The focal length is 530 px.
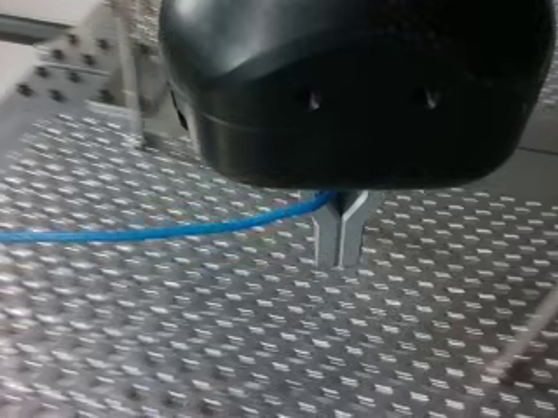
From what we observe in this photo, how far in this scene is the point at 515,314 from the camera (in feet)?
1.097

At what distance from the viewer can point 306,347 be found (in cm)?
31.0

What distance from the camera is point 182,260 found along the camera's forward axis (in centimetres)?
35.1

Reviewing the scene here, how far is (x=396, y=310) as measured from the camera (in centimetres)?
33.0

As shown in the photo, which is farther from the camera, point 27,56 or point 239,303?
point 27,56

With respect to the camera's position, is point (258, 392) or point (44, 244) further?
point (44, 244)

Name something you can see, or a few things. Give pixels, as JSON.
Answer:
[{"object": "blue cable", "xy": [122, 234]}]

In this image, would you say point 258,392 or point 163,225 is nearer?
point 258,392

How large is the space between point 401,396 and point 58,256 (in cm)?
22.7

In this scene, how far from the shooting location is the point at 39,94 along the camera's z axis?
46.6 cm

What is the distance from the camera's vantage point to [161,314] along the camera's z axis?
32.4 cm

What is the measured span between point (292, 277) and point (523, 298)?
15.4 centimetres

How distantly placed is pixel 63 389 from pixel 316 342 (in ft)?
0.463

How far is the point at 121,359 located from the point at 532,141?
1.257 ft

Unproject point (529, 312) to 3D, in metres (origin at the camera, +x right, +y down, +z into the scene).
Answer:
(0.161, 0.067, 0.335)

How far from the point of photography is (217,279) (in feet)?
1.124

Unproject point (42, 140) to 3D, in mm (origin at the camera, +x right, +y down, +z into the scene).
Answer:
(-185, -54, 425)

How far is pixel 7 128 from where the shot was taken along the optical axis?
0.433 m
